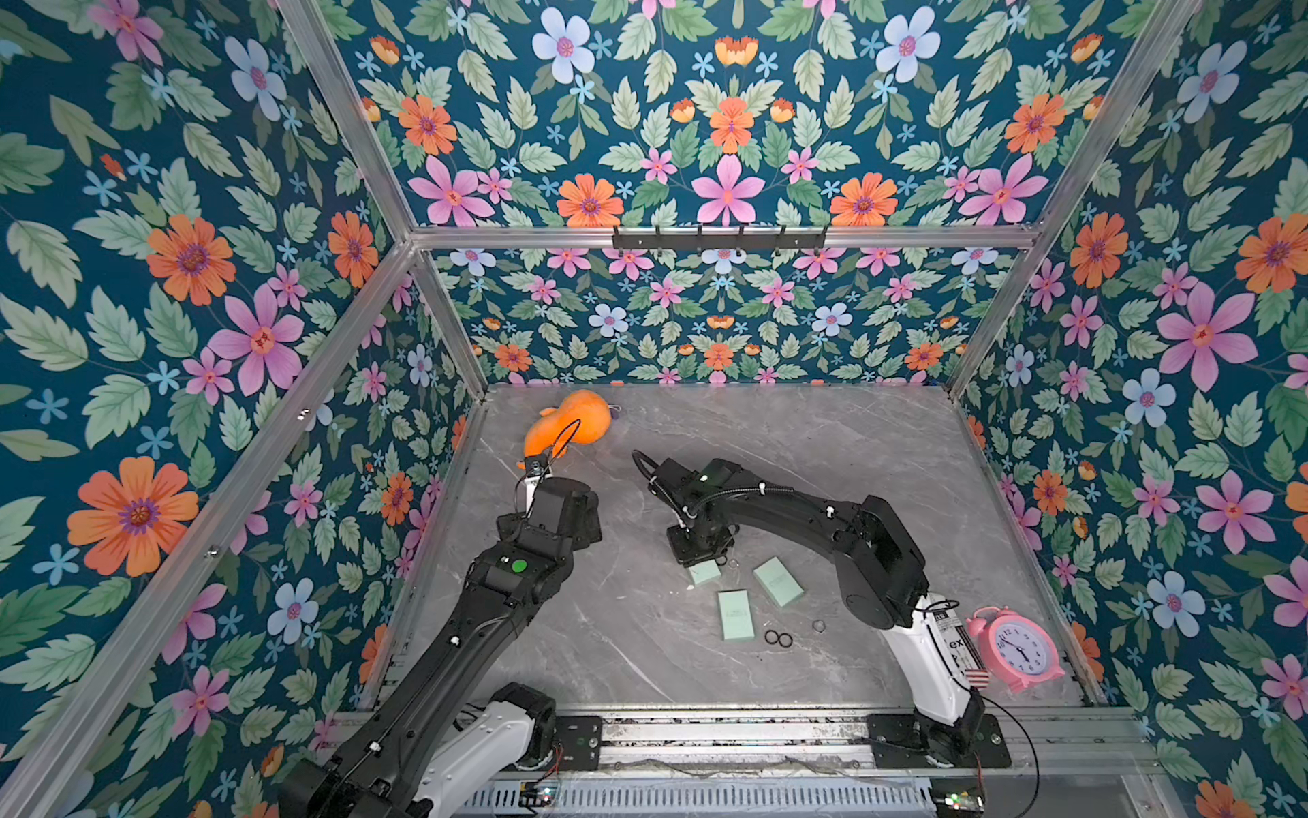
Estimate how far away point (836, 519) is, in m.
0.568
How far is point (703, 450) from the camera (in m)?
1.129
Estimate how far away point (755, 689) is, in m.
0.808
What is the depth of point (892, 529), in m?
0.563
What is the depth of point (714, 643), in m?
0.855
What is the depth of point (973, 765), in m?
0.729
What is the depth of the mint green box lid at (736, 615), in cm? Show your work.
True size ≈ 8.3 cm
Edges: (731, 590), (740, 640)
Apparent size = √((740 - 731)² + (640 - 590)²) = 51 px
Focal length ≈ 500 px
Depth = focal length · true size / apparent size = 500 · 8.3 / 51 = 81.4 cm
